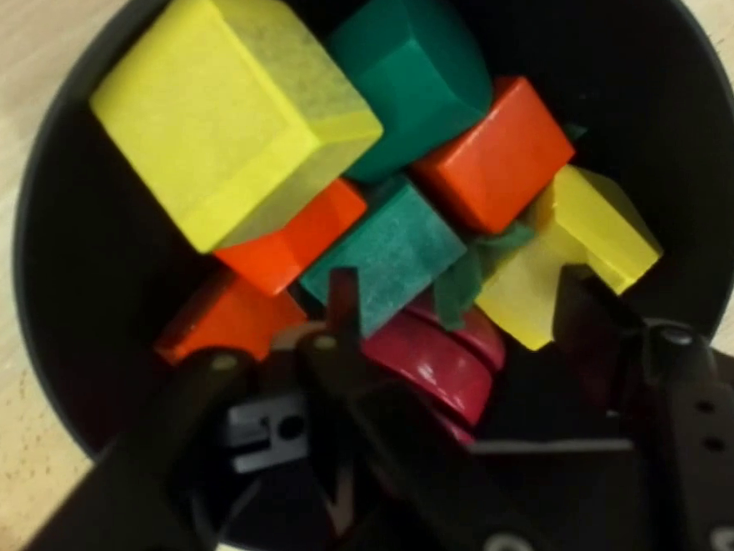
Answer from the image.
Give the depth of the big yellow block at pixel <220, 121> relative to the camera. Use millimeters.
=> Estimated at 117 mm.
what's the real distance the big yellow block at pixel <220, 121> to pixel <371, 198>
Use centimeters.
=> It comes to 5.5 cm.
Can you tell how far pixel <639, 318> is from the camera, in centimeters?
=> That's 13.5 cm.
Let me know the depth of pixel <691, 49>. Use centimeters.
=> The depth is 13.7 cm.
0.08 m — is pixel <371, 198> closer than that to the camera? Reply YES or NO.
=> NO
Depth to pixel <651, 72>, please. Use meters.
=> 0.147 m from the camera.
